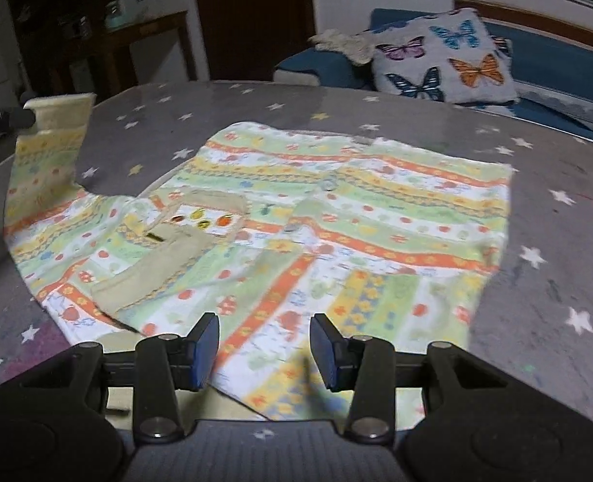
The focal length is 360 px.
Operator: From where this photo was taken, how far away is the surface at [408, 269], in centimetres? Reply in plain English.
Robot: Roughly 23.9 cm from the viewpoint.
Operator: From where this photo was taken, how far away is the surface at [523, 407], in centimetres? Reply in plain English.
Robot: Roughly 5.6 cm from the viewpoint.
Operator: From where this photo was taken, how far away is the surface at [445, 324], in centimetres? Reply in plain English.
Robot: Roughly 18.2 cm from the viewpoint.
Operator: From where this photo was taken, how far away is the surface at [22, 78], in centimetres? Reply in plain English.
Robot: Roughly 308.4 cm from the viewpoint.
